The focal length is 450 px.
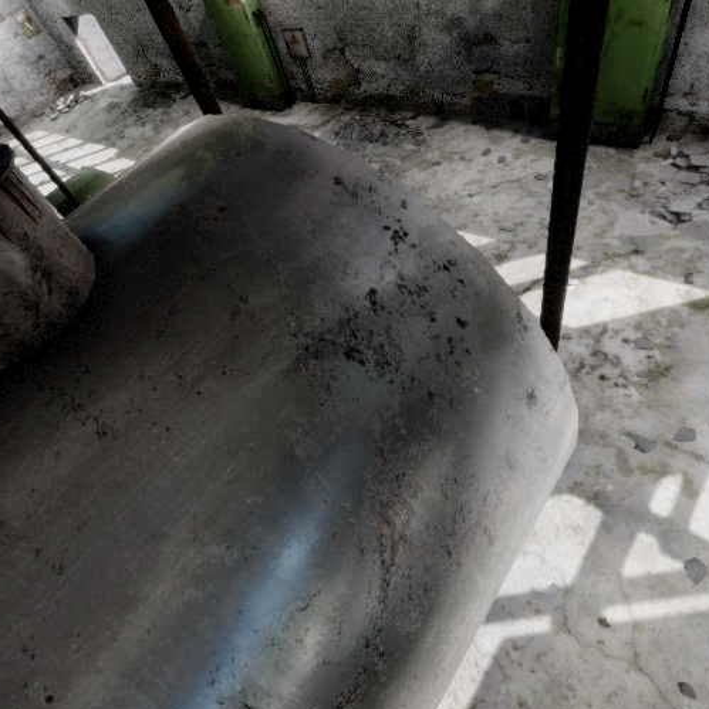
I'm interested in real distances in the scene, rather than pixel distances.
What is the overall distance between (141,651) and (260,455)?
0.65 m

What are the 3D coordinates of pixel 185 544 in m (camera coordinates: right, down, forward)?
(-0.53, 0.60, 1.42)

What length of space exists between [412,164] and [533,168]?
6.88 feet

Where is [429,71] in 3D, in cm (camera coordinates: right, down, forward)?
(140, -532, 858)

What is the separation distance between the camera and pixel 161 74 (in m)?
13.9

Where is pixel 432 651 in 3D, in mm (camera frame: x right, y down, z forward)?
(321, 1232, 1904)

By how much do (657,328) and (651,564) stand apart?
256 cm

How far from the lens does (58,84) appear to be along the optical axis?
16996mm

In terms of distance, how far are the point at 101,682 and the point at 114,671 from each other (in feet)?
0.13

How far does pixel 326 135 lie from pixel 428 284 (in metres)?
9.12

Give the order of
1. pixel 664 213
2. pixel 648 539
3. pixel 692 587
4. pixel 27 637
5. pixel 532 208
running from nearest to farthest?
pixel 27 637 < pixel 692 587 < pixel 648 539 < pixel 664 213 < pixel 532 208

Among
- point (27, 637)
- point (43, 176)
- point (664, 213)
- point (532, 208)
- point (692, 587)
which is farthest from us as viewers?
point (43, 176)

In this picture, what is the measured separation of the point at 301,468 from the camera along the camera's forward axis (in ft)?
5.17

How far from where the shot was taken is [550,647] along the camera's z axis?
373cm

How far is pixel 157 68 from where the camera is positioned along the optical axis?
13805 mm

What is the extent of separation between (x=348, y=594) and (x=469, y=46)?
8.92 meters

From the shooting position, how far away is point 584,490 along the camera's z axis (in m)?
4.36

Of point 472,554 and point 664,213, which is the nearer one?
point 472,554

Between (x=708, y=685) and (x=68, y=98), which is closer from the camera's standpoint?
(x=708, y=685)

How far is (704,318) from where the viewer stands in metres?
5.09

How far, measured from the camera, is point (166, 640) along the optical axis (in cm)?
135

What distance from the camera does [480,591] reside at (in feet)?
6.89
